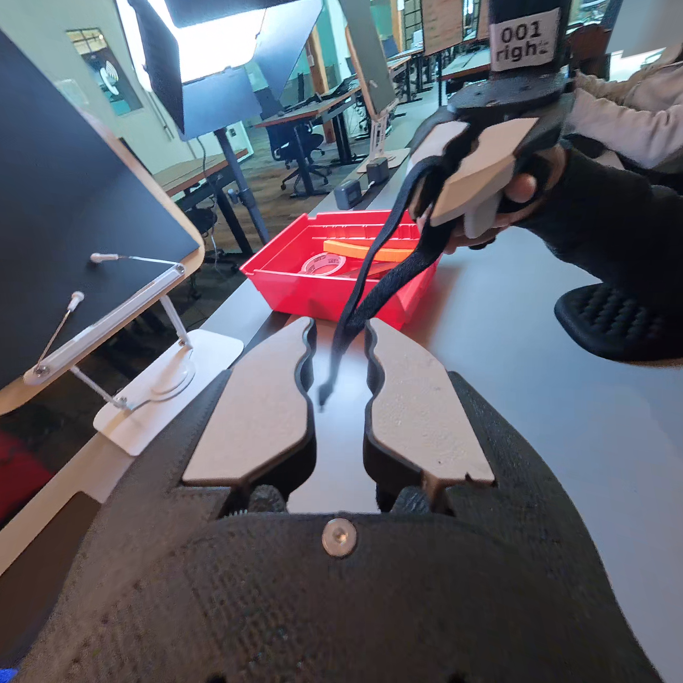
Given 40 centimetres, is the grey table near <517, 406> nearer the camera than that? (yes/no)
Yes.
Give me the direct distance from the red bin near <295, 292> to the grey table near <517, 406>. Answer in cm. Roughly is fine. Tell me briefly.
Just about 35 centimetres.
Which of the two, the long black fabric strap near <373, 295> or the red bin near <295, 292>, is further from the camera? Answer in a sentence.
The red bin is farther.
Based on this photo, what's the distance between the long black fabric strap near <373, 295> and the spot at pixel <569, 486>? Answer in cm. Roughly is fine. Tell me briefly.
Roughly 25 centimetres in a straight line.
